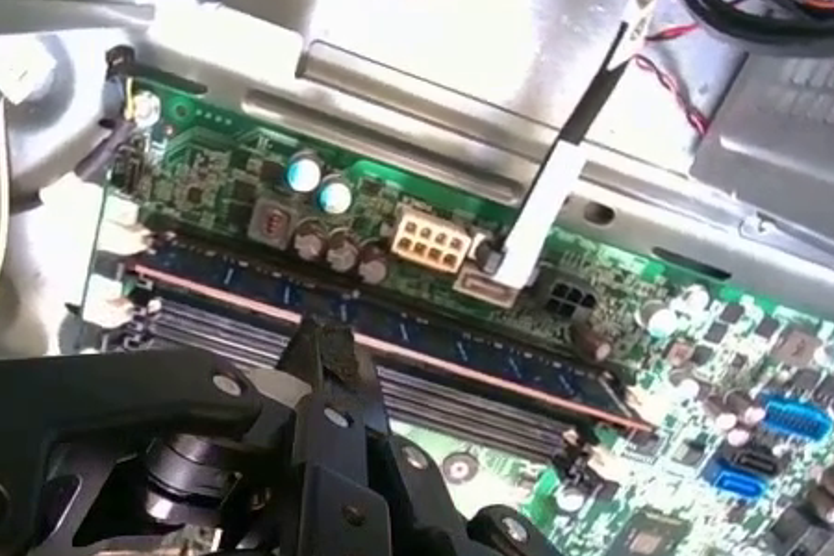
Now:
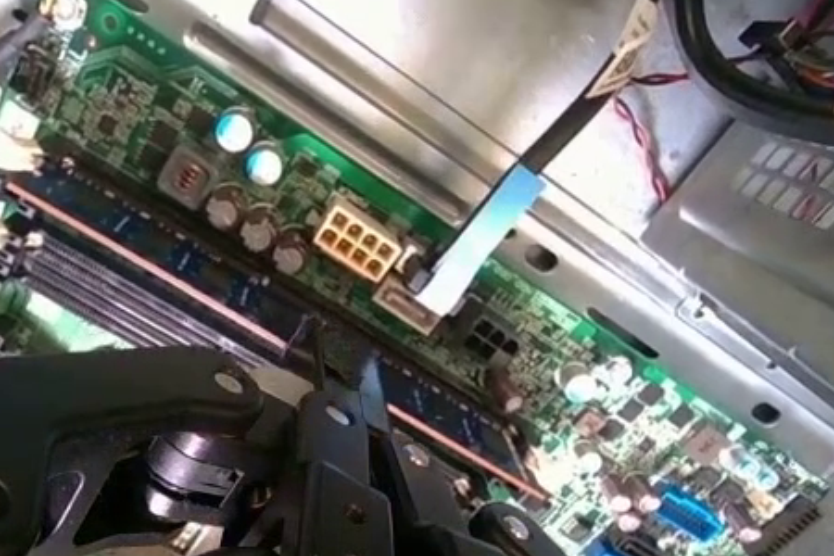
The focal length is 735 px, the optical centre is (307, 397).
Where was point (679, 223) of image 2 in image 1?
[722, 151]
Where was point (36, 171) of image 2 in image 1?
[150, 249]
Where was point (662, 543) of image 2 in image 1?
[777, 451]
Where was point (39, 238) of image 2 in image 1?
[157, 303]
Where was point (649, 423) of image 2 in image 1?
[737, 340]
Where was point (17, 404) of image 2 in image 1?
on the gripper
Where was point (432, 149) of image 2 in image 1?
[478, 144]
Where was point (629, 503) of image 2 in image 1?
[734, 419]
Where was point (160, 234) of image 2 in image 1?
[260, 277]
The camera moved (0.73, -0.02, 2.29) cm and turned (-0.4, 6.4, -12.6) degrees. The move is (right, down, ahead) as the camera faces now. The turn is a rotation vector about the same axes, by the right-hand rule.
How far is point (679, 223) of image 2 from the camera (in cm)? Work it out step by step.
In image 1: (722, 151)
Lens distortion: small
Without the rotation = (722, 151) rotated by (0.4, -6.4, 12.6) degrees = (662, 242)
Parallax in y = 242 - 223 = 19 px
Pixels from centre = 242 - 397 = -155 px
Depth = (focal length × move down - pixels from centre × move ahead) / parallax = (735 × (-0.02) - (-155) × 2.29) / 19 = (-14.7 - (-354.95)) / 19 = 340.25 / 19 = 17.9 cm
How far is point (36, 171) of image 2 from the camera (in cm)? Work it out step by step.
In image 1: (150, 249)
Lens distortion: small
Without the rotation = (150, 249) rotated by (0.4, -6.4, 12.6) degrees = (100, 199)
Parallax in x = 100 - 36 = 64 px
Pixels from centre = 100 - 307 = -207 px
Depth = (focal length × move right - pixels from centre × move ahead) / parallax = (735 × 0.73 - (-207) × 2.29) / 64 = (536.55 - (-474.03)) / 64 = 1010.58 / 64 = 15.8 cm
